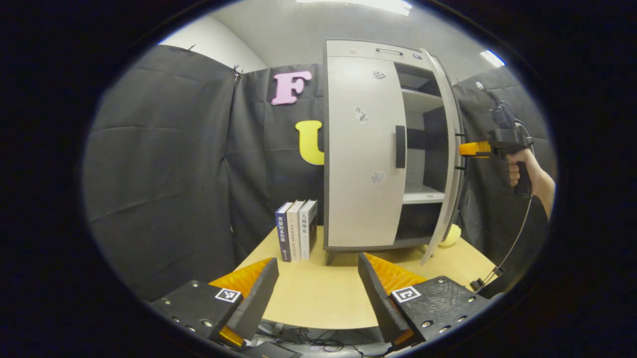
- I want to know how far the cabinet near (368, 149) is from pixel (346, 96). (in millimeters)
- approximately 215 mm
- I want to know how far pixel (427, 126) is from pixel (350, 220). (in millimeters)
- approximately 660 mm
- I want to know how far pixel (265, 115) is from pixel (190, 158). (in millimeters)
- approximately 606 mm
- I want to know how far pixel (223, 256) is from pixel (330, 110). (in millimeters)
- approximately 1117 mm
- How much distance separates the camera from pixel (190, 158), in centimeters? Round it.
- approximately 67 cm
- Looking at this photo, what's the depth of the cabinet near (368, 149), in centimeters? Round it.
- approximately 47 cm
